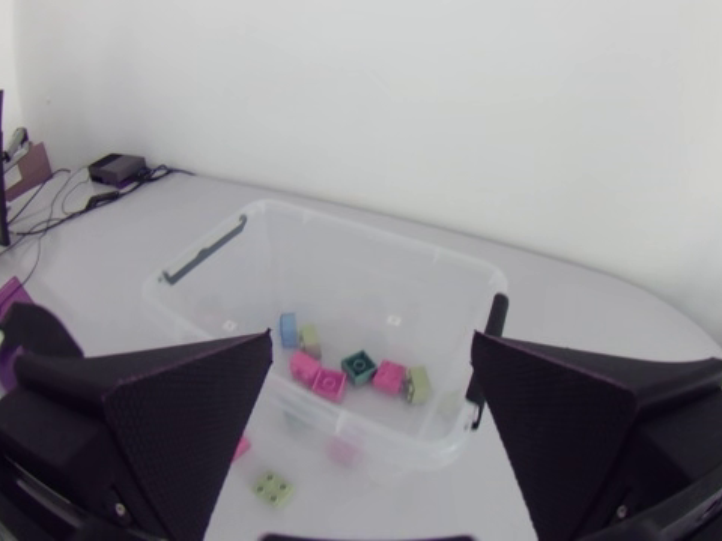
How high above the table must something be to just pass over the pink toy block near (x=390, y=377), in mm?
Its top is 25 millimeters up.
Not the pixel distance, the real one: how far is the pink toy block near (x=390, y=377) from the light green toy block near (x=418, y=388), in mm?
My estimate is 38 millimeters.
